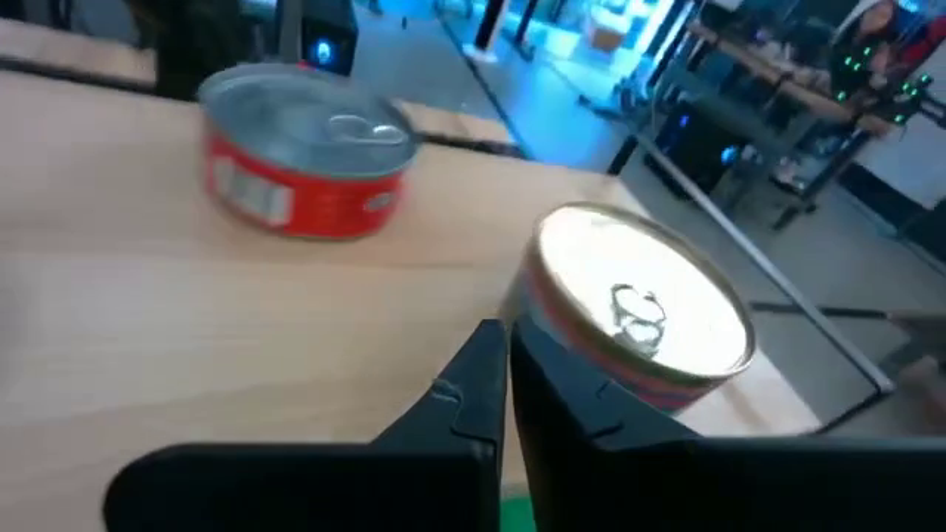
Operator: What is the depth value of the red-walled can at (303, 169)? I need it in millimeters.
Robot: 166 mm
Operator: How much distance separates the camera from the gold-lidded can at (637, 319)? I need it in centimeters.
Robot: 15.4 cm
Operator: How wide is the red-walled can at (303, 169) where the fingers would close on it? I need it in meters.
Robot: 0.072 m
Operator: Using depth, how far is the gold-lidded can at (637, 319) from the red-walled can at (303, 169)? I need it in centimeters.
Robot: 12.3 cm
